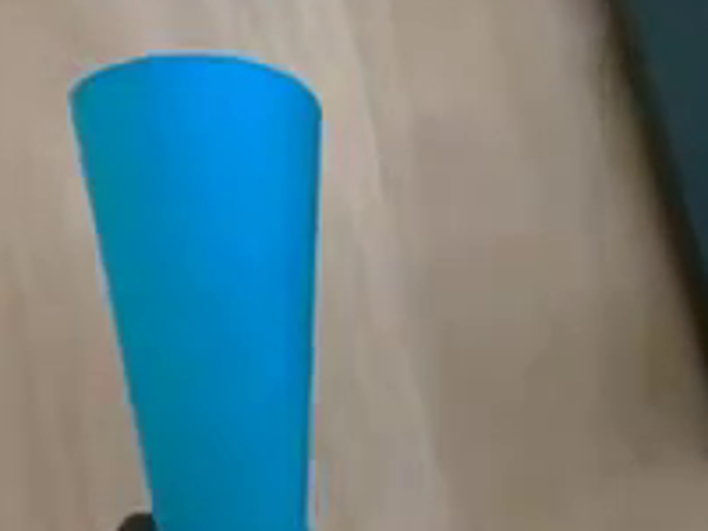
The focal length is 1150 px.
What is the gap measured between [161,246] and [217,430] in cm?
1.3

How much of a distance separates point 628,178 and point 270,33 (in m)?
0.049

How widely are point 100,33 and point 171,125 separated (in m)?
0.077

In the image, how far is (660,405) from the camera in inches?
6.16

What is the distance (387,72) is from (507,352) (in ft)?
0.128

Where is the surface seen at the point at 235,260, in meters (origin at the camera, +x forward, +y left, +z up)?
(0.076, 0.008, 0.000)

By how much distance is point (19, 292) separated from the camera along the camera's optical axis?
0.144m

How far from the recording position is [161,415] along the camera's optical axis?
0.250 feet

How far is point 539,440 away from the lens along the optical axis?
0.506 ft

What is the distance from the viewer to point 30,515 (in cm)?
14.4

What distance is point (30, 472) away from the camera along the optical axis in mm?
144

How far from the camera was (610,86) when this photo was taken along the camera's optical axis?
15.7 cm

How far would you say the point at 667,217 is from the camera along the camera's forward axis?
0.157 meters

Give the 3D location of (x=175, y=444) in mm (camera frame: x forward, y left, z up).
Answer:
(76, 12, -12)

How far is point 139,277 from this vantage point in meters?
0.076

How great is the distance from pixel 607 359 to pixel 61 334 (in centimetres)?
7.0

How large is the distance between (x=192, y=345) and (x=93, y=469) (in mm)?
76

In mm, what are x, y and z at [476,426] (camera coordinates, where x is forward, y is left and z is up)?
(153, -15, -21)
